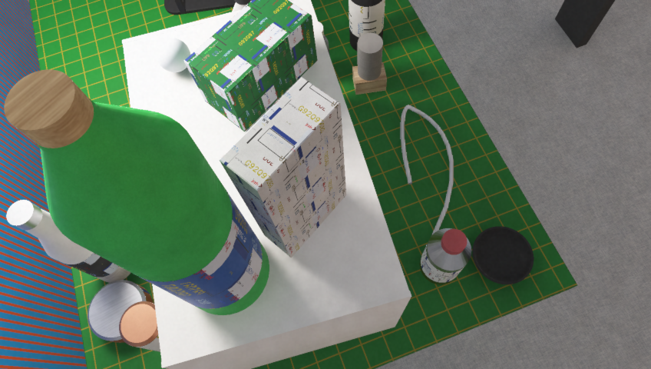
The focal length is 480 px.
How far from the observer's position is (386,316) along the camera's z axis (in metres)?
0.553

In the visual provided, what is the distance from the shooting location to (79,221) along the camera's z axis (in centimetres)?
24.6

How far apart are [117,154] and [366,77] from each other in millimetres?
620

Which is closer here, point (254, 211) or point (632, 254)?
point (254, 211)

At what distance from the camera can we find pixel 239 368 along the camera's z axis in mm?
636

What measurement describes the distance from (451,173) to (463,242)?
19.3cm

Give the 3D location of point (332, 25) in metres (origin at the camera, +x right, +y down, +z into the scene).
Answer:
(0.012, -0.297, 0.905)

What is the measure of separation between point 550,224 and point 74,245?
141.5cm

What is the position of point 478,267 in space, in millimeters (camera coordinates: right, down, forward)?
(219, 118, 692)

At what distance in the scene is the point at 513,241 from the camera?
2.345 feet

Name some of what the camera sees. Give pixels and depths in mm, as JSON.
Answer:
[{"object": "bottle", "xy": [139, 194], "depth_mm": 244}, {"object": "box", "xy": [254, 59], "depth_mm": 494}]

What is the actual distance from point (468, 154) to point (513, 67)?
119.2cm

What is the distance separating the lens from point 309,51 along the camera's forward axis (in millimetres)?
555

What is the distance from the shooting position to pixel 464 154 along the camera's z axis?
0.784 metres

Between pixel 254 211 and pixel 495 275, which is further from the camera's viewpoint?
pixel 495 275

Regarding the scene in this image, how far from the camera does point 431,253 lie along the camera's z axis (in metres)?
0.628

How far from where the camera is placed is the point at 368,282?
0.474 meters

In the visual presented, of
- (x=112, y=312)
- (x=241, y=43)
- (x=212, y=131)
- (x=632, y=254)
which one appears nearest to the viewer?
(x=241, y=43)
